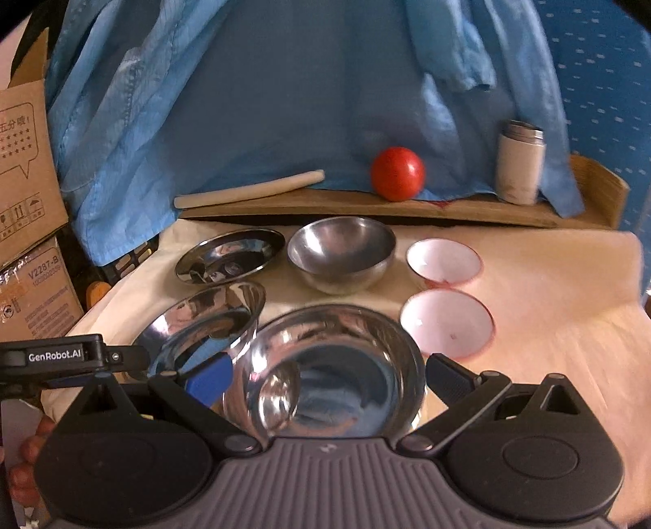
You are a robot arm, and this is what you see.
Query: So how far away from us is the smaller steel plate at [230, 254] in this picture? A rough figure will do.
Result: Estimated at 0.44 m.
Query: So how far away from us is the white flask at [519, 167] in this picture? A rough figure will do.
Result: Estimated at 0.29 m.
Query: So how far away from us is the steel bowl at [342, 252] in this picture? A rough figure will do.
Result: Estimated at 0.38 m.
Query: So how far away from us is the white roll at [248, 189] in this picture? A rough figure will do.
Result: Estimated at 0.43 m.
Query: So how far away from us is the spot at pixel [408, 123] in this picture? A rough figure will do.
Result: Estimated at 0.33 m.
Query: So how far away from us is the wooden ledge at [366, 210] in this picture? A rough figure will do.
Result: Estimated at 0.38 m.
